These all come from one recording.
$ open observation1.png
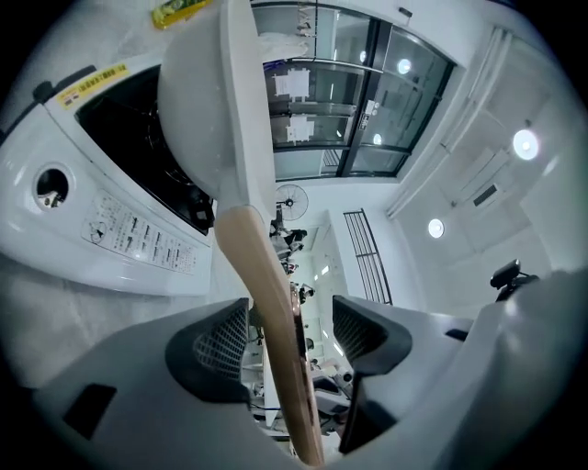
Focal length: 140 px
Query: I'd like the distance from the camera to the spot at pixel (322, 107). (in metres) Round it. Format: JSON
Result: {"answer_m": 2.0}
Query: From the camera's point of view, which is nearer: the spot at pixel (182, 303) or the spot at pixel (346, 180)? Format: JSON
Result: {"answer": "spot at pixel (182, 303)"}
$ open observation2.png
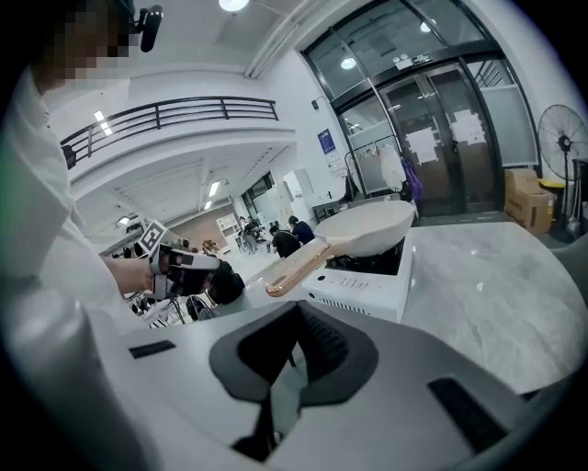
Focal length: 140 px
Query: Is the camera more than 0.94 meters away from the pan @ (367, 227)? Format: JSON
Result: {"answer": false}
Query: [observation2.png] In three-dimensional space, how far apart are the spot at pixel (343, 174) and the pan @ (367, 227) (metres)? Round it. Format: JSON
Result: {"answer_m": 2.5}
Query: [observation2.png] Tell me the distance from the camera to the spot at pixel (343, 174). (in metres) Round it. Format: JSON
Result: {"answer_m": 2.6}
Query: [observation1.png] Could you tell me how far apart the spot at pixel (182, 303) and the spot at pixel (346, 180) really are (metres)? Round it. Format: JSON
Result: {"answer_m": 4.0}
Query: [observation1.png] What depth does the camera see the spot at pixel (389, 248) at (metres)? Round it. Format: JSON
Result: {"answer_m": 3.9}
